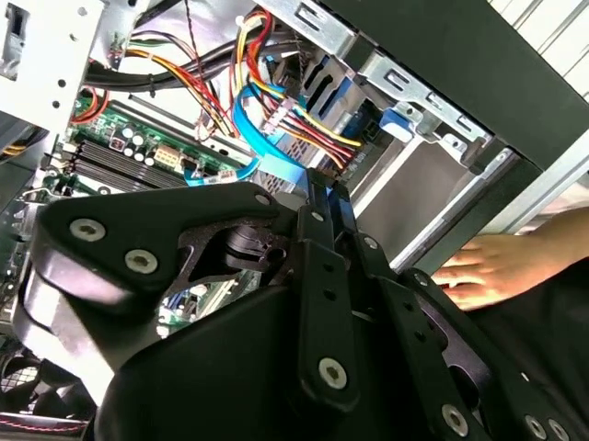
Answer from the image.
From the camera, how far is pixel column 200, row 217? Roughly 0.091 m.
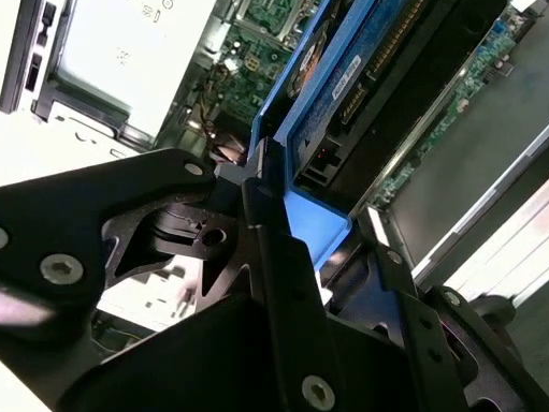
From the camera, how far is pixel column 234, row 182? Roughly 0.123 m.
